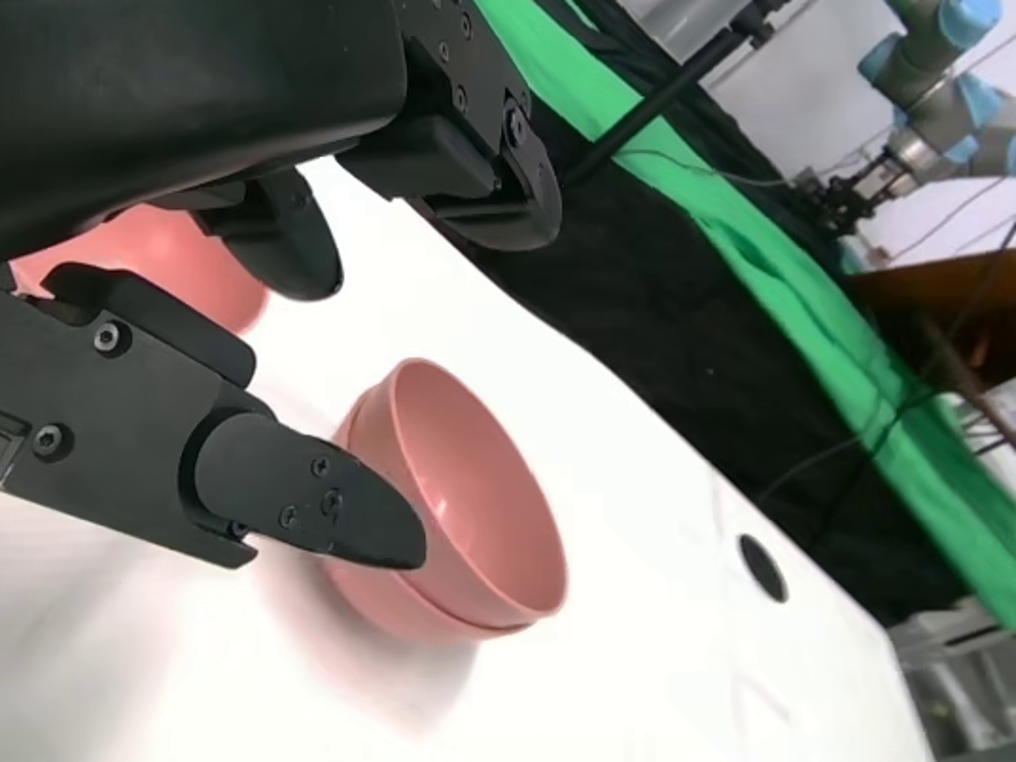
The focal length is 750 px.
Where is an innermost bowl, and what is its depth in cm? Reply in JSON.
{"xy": [479, 488], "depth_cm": 35.3}
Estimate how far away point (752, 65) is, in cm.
159.9
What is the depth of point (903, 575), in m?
0.86
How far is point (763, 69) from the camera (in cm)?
159.6
